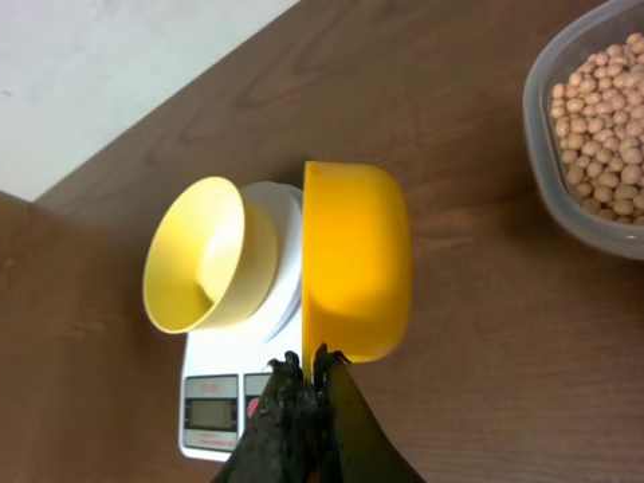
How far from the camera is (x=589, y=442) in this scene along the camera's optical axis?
0.208m

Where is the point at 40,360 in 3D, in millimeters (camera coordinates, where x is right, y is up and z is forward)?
(-421, -178, 624)

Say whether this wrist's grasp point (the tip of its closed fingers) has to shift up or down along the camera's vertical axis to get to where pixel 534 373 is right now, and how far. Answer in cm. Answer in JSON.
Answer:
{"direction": "down", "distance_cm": 3.4}

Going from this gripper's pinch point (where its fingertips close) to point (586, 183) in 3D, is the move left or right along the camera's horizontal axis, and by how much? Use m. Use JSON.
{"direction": "right", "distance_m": 0.117}

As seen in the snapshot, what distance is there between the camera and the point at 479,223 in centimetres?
27.8

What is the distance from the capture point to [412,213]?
0.310m

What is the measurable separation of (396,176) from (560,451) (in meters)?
0.198

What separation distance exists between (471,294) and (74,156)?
0.784 m

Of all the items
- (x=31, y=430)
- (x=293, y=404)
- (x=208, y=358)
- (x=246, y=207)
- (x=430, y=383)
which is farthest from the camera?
(x=31, y=430)

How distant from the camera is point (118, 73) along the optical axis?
604mm

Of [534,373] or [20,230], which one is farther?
[20,230]

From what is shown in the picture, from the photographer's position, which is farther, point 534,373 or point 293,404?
point 534,373

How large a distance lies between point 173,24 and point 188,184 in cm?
20.5

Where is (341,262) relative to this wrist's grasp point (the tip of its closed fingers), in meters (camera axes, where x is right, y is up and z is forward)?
(0.011, 0.029, 0.014)

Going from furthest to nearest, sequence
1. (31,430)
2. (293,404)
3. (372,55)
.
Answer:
(31,430)
(372,55)
(293,404)

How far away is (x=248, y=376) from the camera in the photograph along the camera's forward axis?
323mm

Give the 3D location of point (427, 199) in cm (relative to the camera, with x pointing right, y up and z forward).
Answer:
(7.2, 2.9, 30.6)

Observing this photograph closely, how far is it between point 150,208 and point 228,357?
302mm

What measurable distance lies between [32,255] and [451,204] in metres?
0.838

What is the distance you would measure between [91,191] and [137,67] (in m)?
0.244

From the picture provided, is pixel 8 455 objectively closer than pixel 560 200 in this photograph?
No

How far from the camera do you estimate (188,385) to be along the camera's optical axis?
0.363m

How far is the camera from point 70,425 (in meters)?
0.506

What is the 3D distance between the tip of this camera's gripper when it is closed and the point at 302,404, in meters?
0.019

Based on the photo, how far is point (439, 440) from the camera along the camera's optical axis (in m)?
0.248

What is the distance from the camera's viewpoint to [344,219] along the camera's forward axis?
4.38 inches

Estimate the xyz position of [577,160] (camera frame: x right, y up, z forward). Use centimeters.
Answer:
(10.8, 3.5, 19.0)
